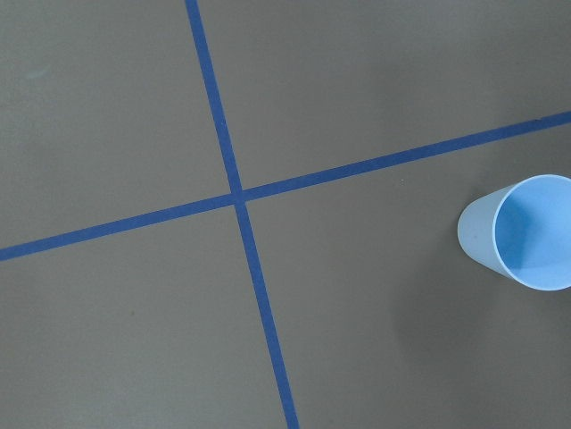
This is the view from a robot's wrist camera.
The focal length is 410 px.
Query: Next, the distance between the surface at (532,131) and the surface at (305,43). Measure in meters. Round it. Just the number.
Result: 0.21
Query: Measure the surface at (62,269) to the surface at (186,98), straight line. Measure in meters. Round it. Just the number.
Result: 0.18
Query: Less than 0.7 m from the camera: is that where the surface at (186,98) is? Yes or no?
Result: yes
